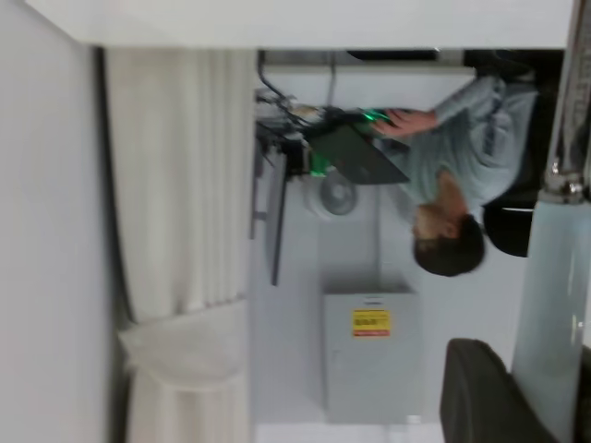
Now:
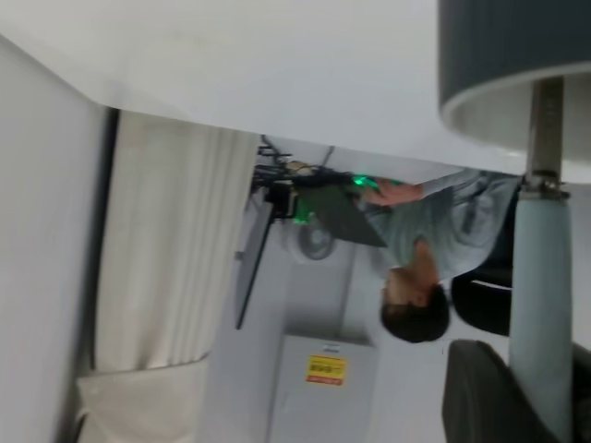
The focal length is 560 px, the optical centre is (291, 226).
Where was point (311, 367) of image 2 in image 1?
[356, 322]
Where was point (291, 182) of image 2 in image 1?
[301, 134]
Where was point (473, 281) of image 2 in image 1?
[504, 209]
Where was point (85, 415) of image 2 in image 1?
[133, 368]
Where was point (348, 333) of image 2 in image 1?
[387, 285]
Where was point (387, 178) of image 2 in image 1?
[398, 108]
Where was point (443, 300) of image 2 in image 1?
[476, 229]
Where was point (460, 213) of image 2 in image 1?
[479, 135]
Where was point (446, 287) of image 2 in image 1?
[477, 216]
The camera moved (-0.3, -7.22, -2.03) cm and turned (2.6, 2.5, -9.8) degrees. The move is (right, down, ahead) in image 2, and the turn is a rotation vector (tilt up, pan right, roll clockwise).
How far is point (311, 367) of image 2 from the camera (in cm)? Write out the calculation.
Match in image 1: (356, 322)
Lens distortion: small
With the camera's turn undone = (356, 322) rotated by (-2.6, -2.5, 9.8) degrees = (312, 356)
Parallax in y = 356 - 367 = -11 px
Pixels from centre = 356 - 226 = 130 px
Depth = (focal length * move down - pixels from centre * move ahead) / parallax = (560 * (-7.22) - 130 * (-2.03)) / (-11) = (-4043.2 - (-263.9)) / (-11) = -3779.3 / (-11) = 343.6 cm
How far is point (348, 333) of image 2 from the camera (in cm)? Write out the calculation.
Match in image 1: (387, 285)
Lens distortion: small
With the camera's turn undone = (387, 285) rotated by (-2.6, -2.5, 9.8) degrees = (349, 324)
Parallax in y = 324 - 333 = -9 px, too small to triangulate
Estimated depth ~ 351.9 cm
